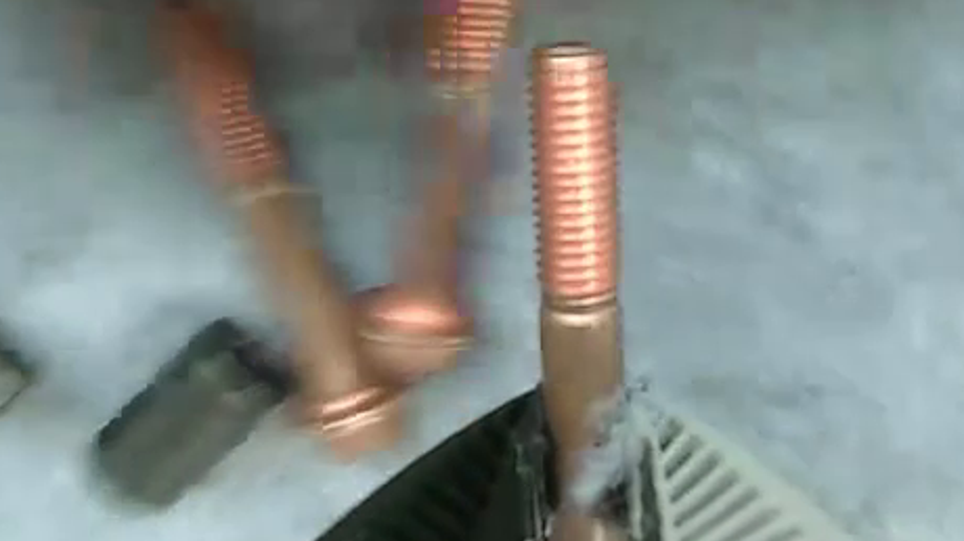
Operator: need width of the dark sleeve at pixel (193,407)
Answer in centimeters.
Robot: Approximately 1.7 centimeters.
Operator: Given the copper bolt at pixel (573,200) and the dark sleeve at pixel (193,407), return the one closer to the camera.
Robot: I'd say the copper bolt.
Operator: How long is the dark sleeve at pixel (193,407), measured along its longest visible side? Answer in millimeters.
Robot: I'd say 35 millimeters.
